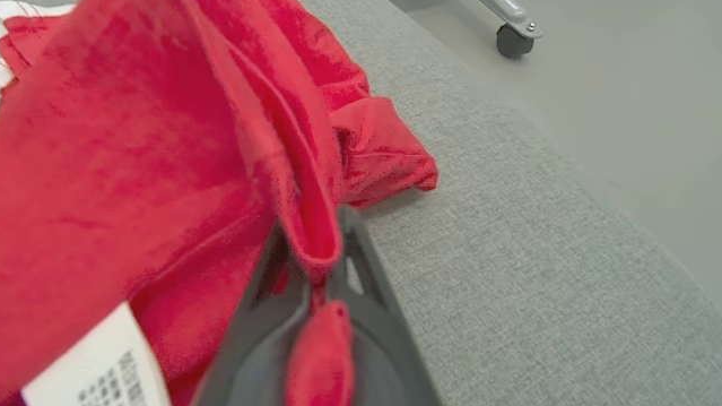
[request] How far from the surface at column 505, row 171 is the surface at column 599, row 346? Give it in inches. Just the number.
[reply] 3.6
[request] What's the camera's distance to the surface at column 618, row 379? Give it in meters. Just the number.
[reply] 0.237
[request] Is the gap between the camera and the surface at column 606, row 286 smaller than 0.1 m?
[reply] No.
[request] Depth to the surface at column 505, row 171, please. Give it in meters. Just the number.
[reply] 0.290
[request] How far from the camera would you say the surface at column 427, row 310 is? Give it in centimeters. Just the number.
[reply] 23.6
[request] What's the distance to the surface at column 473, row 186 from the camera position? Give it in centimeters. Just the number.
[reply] 28.0
